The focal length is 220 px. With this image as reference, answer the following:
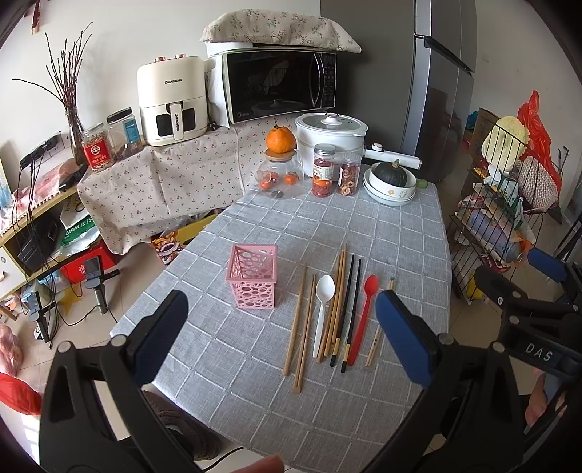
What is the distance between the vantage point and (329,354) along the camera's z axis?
1.054 feet

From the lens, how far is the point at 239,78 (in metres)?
0.564

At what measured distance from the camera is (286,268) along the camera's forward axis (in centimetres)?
45.8

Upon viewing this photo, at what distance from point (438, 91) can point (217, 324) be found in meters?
1.099

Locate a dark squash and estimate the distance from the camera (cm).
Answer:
[391,182], 55.5 cm

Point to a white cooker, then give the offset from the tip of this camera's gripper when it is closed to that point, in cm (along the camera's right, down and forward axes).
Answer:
(330, 140), offset (14.0, -28.6, 45.6)

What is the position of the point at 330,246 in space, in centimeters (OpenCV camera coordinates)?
(11.3, 3.9, 50.0)

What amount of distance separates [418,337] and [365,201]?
59.7 centimetres

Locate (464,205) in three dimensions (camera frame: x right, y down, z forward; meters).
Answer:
(0.617, -0.081, 0.560)

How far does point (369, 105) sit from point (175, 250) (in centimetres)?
100.8

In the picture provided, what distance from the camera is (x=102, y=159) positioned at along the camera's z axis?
51.4 centimetres

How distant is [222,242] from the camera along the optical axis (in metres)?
0.513

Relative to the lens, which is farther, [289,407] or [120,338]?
[289,407]

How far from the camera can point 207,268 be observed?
457 mm

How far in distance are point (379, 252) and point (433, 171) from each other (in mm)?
899

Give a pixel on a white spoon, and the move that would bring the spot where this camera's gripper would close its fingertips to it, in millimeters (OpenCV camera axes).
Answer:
[322,307], offset (74, 105, 245)

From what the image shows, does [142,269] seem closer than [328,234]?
No

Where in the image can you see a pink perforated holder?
(253, 275)

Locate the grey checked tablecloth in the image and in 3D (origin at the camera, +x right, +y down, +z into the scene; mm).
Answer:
(320, 233), at (95, 9, 533)

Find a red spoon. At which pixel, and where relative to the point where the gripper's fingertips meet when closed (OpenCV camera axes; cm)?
(364, 311), offset (15.2, 11.6, 23.8)

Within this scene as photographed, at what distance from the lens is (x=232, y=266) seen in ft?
1.154

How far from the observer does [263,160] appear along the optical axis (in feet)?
2.724

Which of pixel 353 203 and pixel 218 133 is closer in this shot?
pixel 353 203
